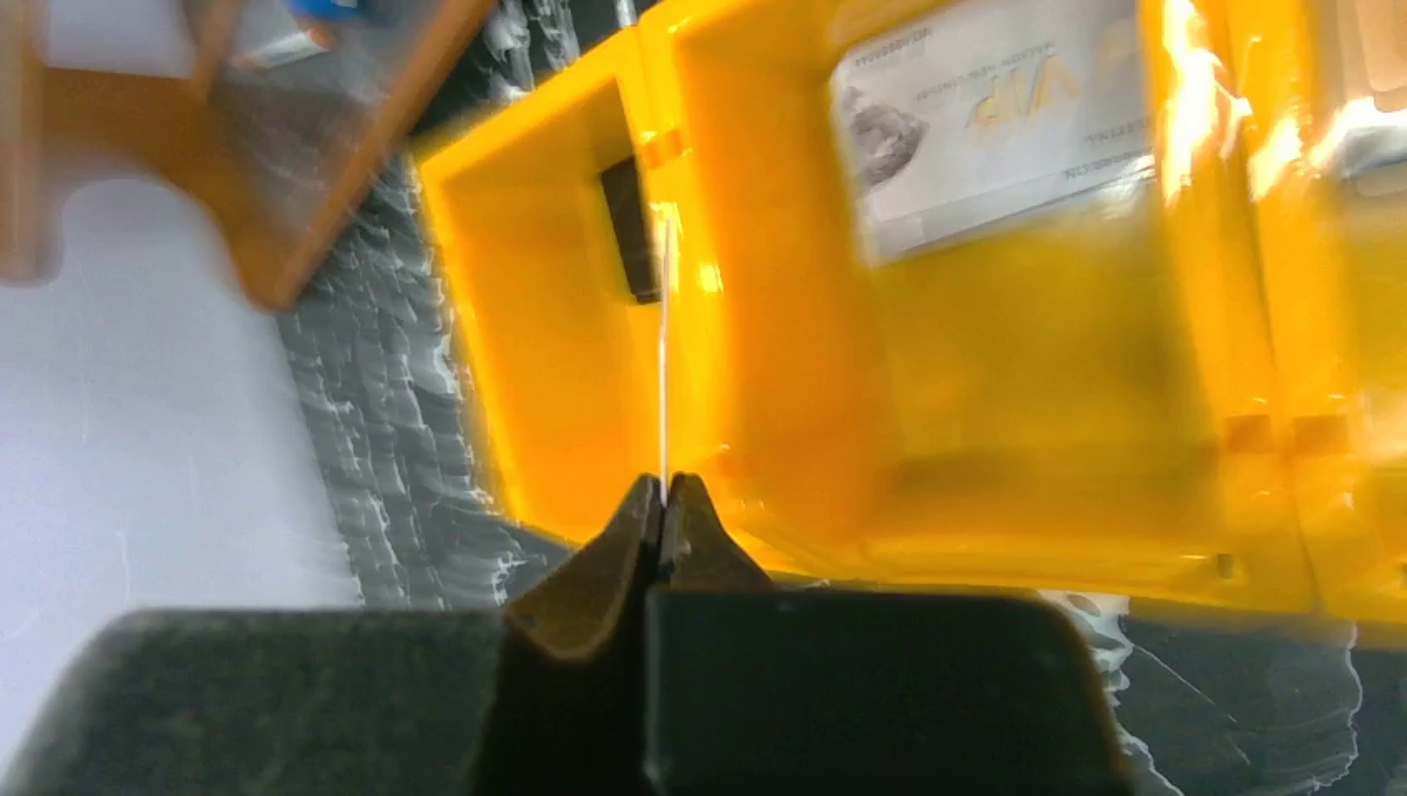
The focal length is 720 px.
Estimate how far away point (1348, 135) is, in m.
0.16
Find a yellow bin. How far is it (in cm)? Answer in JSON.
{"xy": [974, 415], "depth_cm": 23.0}
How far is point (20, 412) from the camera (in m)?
0.50
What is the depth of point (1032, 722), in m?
0.03
